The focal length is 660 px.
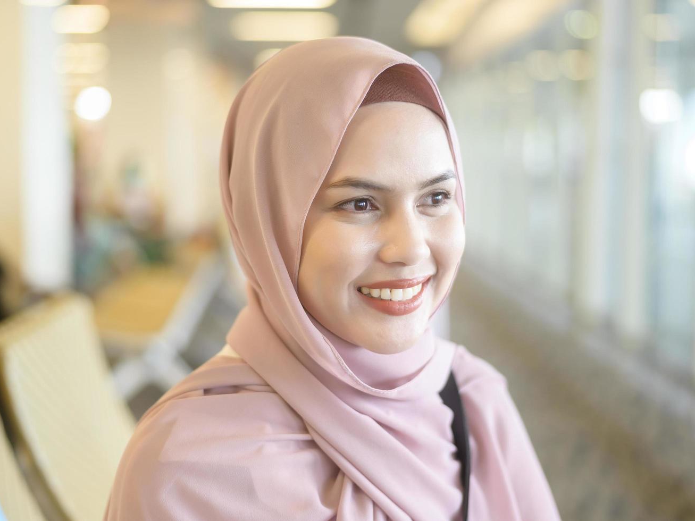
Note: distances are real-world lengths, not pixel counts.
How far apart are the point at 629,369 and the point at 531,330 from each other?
68.0 inches

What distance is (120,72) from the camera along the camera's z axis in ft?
28.1

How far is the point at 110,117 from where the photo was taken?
8.17 meters

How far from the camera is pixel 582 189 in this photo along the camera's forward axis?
5.76 m

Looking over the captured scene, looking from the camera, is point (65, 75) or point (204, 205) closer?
point (65, 75)

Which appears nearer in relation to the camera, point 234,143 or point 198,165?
point 234,143

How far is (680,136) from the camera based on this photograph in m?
4.15

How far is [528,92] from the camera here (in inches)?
315

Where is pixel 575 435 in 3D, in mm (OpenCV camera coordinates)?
(1263, 971, 3713)

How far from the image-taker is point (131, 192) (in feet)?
25.4

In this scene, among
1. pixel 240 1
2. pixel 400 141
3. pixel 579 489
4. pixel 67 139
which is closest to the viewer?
pixel 400 141

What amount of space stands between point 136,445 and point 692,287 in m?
4.01

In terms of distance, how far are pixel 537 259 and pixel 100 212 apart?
5.02m

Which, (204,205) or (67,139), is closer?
(67,139)

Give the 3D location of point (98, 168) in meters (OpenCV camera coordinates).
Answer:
(-2.64, -0.98, 6.96)

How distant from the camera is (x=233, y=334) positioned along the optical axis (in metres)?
1.04

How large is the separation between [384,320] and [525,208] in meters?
7.94

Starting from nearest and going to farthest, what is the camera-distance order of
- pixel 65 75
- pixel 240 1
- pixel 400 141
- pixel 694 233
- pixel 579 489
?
pixel 400 141 → pixel 579 489 → pixel 694 233 → pixel 65 75 → pixel 240 1

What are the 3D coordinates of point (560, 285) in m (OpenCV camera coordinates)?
(2.21, 0.26, 6.94)

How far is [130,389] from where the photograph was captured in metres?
3.73

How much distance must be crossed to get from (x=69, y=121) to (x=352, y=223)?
5785 mm

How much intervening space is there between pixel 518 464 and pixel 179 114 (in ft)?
31.8

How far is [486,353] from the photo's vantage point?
5.60 m
